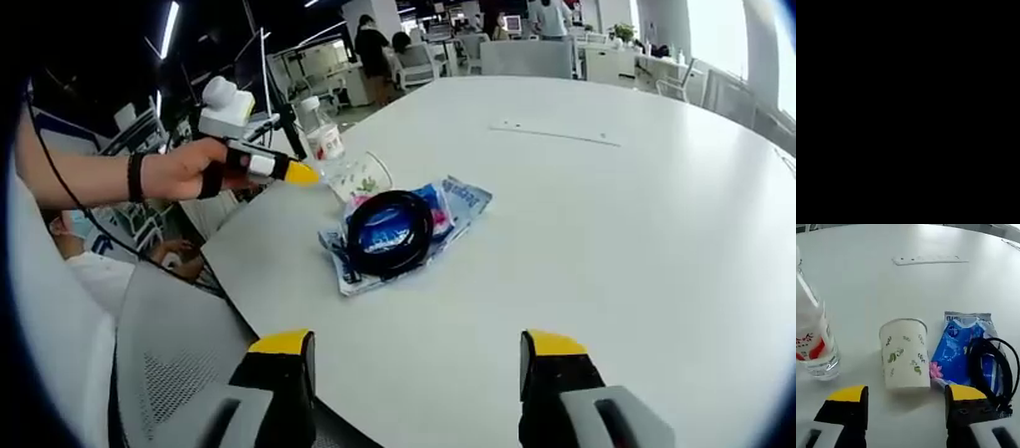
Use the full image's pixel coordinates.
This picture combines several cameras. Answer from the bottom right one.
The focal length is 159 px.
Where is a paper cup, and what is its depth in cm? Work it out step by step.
Pixel: (905, 353)
Edge pixels: (881, 356), (927, 353)
Apparent size = √((927 - 881)² + (356 - 353)²) = 46 px
Real size ≈ 5.3 cm
Distance = focal length · real size / apparent size = 159 · 5.3 / 46 = 18.3 cm
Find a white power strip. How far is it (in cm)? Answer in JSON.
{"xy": [929, 259], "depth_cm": 50.6}
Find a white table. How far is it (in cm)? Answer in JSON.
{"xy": [910, 235], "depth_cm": 70.0}
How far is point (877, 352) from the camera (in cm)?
23.4
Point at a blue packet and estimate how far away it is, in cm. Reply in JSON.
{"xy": [957, 348], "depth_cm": 23.4}
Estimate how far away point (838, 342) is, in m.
0.237
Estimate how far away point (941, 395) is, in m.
0.195
